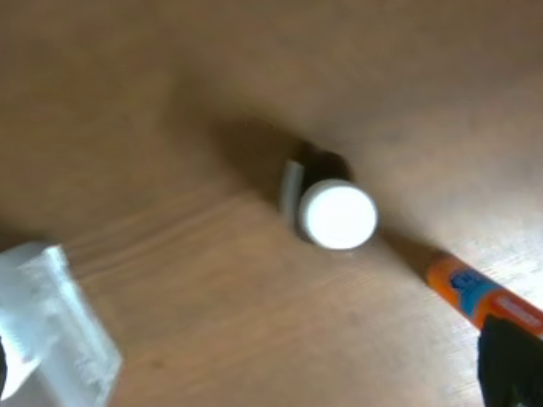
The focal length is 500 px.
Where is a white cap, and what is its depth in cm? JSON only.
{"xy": [338, 208], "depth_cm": 22.8}
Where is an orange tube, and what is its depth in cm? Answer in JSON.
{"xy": [471, 292], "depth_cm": 28.1}
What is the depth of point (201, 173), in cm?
34.0
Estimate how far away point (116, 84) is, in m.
0.34
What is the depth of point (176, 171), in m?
0.34
